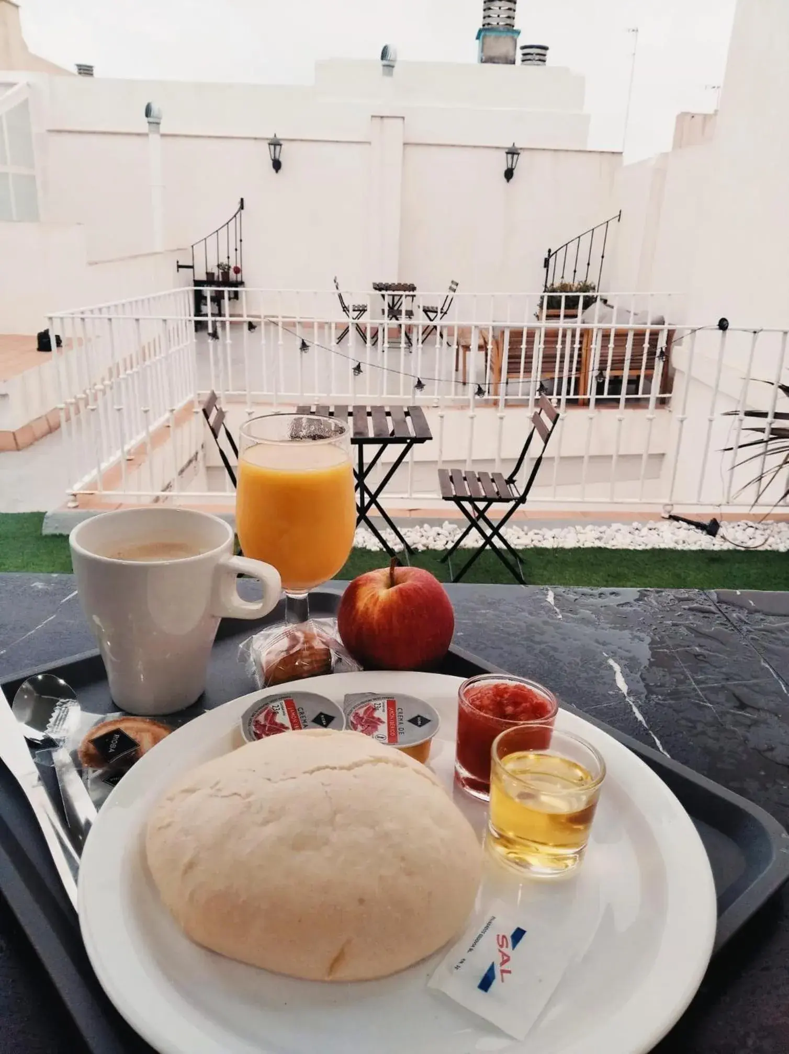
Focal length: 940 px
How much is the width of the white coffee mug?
Probably around 9.5 cm.
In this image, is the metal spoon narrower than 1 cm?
No.
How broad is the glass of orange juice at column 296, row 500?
I'd estimate 6.6 cm.
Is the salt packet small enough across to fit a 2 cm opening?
No.
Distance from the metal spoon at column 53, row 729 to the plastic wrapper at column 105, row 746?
It comes to 3.6 cm.
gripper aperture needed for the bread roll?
I'd say 12.0 cm.
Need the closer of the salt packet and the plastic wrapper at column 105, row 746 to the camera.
It's the salt packet.
